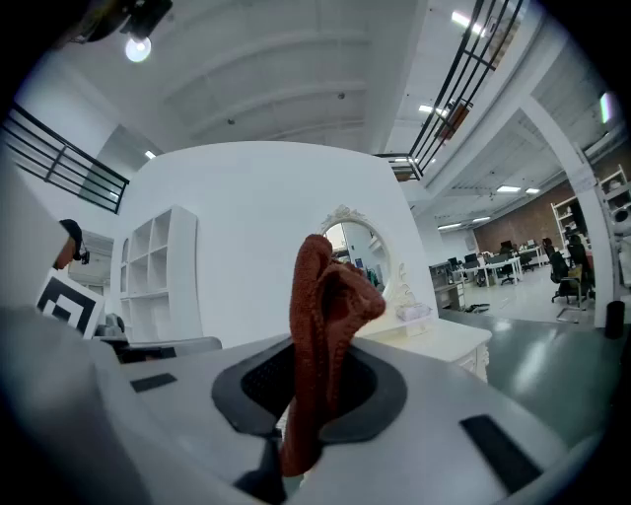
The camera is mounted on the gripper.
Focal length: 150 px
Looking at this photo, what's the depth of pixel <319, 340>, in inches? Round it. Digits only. 3
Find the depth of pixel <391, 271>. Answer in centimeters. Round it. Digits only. 52
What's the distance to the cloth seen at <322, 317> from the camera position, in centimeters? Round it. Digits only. 9
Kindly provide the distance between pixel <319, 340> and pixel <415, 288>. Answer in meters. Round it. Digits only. 0.58
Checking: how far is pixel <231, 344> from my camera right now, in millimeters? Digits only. 463
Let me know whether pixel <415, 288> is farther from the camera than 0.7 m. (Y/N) N
